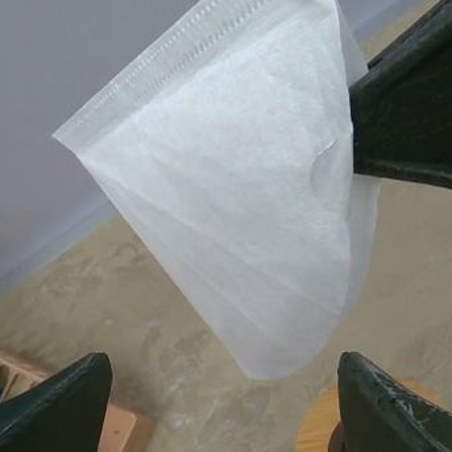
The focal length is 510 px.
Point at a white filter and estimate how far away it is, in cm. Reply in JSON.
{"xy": [216, 141], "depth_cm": 12.3}
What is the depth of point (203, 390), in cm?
48.8
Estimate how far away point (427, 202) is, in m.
0.506
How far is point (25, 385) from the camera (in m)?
0.524
